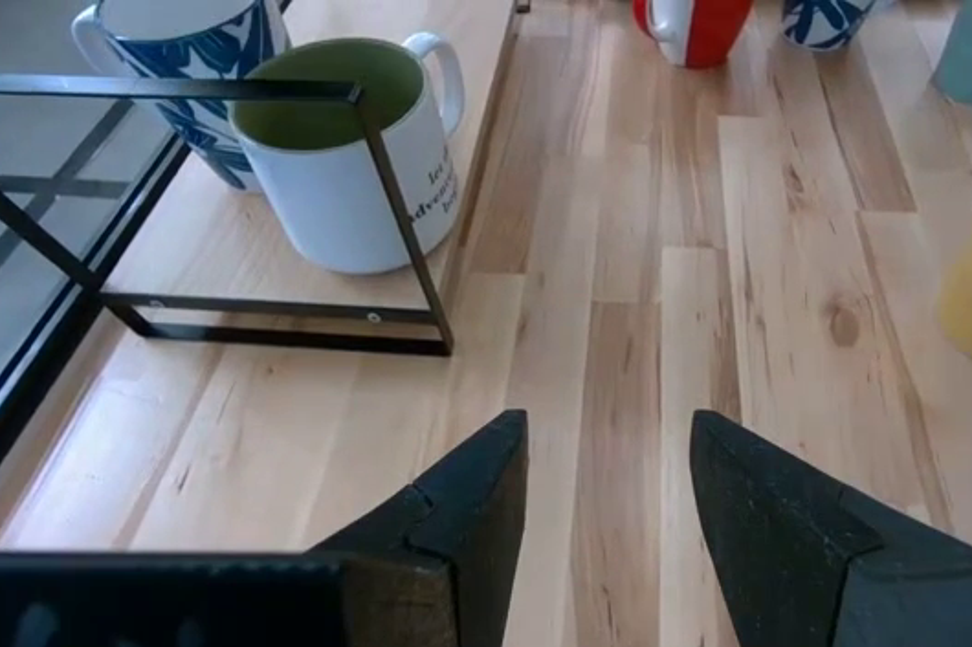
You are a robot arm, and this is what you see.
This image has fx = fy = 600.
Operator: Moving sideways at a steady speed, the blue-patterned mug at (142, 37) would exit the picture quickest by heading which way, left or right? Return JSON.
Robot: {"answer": "left"}
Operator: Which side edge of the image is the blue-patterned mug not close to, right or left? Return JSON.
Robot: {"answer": "right"}
